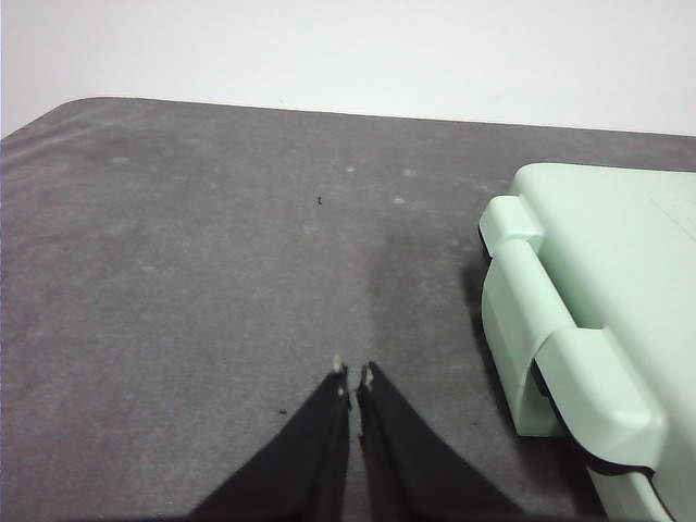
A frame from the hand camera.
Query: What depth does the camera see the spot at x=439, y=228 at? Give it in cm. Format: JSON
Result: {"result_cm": 42.7}
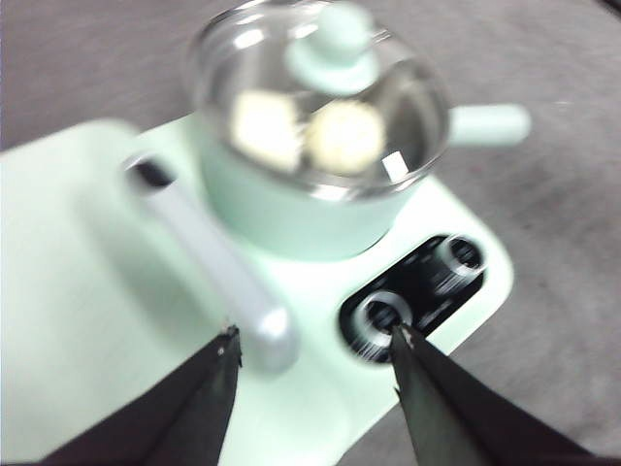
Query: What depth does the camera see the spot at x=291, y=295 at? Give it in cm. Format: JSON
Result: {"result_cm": 28.8}
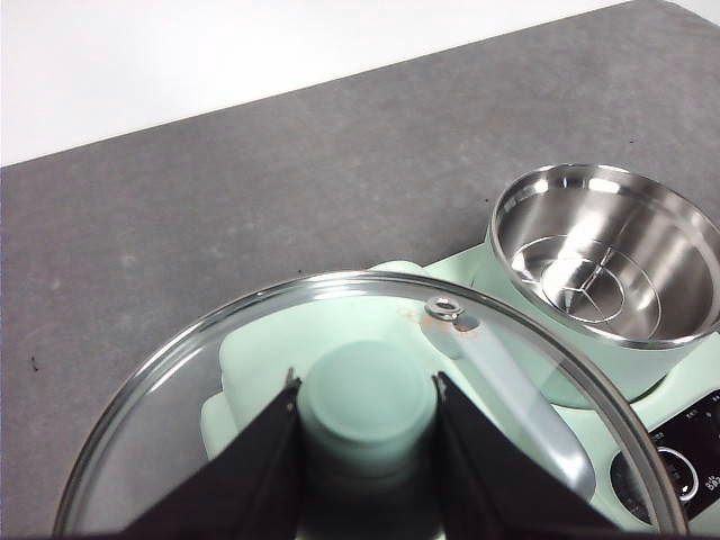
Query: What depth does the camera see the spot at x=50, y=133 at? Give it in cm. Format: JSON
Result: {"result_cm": 56.4}
